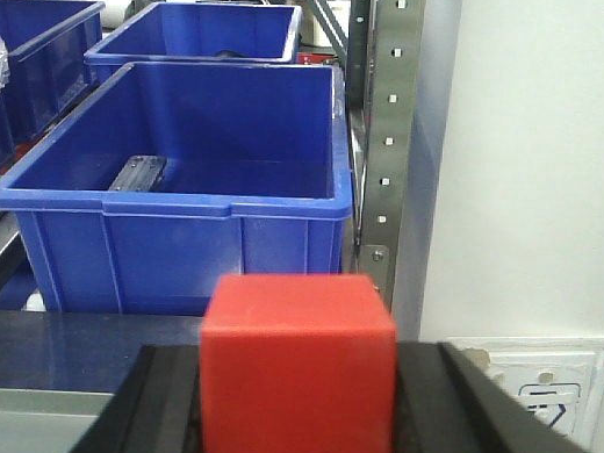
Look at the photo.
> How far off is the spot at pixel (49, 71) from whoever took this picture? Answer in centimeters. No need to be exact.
Around 104 centimeters.
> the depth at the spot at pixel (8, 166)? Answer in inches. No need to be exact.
The camera is 37 inches from the spot at pixel (8, 166).
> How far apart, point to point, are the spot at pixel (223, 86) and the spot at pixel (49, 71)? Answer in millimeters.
~357 millimeters
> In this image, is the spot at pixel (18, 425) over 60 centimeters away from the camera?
no
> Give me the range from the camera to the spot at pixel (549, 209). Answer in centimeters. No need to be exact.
Looks like 75 centimeters.
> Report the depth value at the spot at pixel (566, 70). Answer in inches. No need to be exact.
Close to 27 inches.
